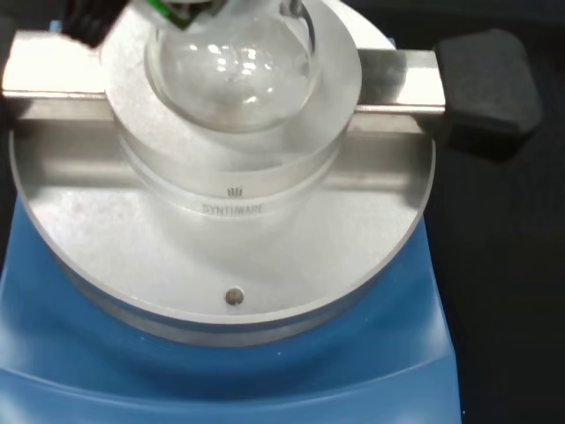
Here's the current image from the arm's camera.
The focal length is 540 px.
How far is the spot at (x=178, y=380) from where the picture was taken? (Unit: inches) 7
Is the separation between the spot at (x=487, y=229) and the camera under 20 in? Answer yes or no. Yes
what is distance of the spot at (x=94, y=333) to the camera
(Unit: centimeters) 18
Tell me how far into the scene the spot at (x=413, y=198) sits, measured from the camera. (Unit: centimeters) 18
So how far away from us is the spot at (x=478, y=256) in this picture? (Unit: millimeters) 278
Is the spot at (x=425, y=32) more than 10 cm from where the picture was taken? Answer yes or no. Yes
